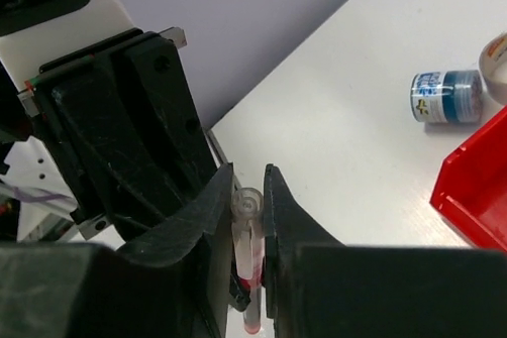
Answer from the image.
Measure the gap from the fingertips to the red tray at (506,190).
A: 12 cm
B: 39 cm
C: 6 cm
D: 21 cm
B: 39 cm
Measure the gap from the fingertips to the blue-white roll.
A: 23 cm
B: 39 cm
B: 39 cm
